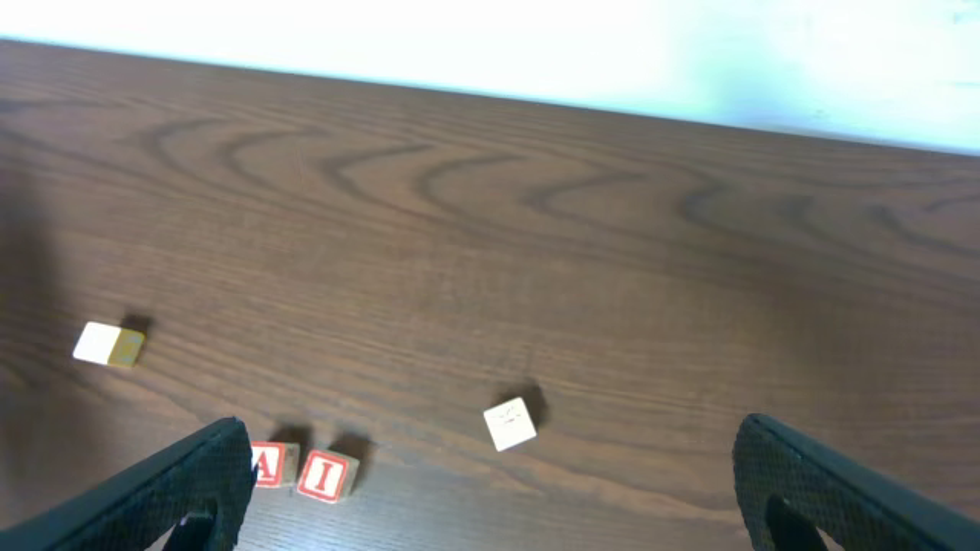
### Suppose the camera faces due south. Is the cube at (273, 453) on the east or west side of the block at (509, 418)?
east

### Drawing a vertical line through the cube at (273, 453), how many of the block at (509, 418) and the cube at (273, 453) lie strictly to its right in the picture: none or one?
one

